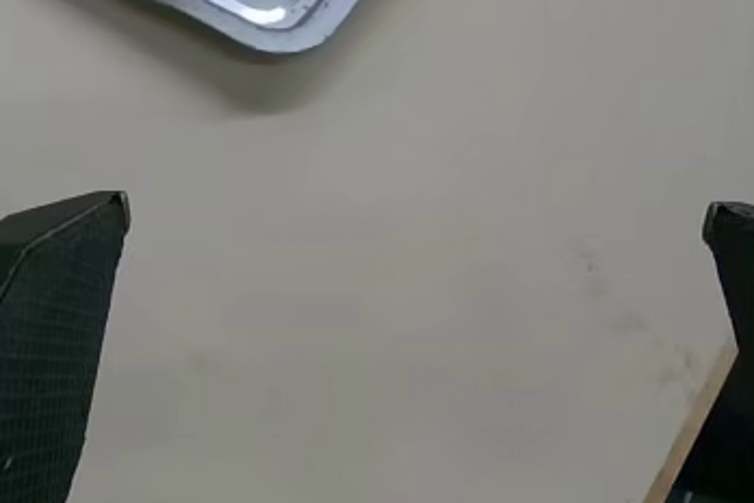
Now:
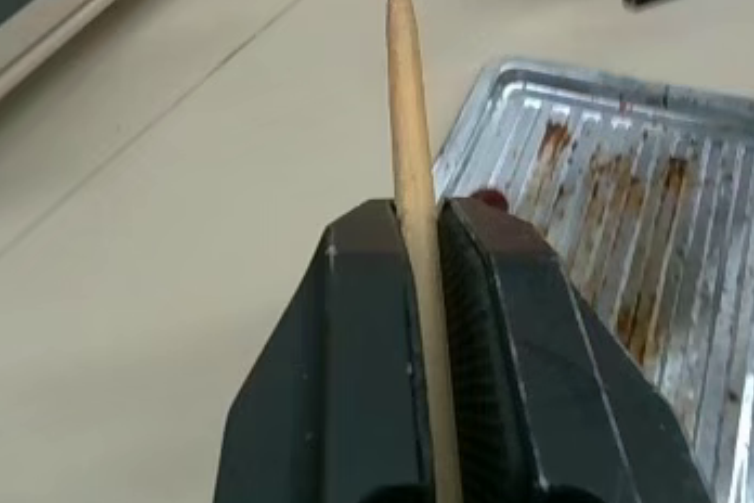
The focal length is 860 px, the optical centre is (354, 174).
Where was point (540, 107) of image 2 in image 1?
out of view
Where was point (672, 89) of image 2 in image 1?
out of view
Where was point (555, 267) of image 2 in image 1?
on the gripper
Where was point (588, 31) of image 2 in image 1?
out of view
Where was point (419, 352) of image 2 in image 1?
on the gripper
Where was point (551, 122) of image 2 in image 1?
out of view
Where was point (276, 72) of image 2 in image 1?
out of view
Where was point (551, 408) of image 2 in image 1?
on the gripper
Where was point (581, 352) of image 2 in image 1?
on the gripper
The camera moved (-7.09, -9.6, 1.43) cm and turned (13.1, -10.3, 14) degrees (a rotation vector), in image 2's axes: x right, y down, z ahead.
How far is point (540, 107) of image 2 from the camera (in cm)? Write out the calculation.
Match in image 1: out of view, so can't triangulate
Depth by eye ≈ 35.9 cm
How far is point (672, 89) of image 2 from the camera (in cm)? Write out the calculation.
Match in image 1: out of view, so can't triangulate
Depth by eye ≈ 35.4 cm
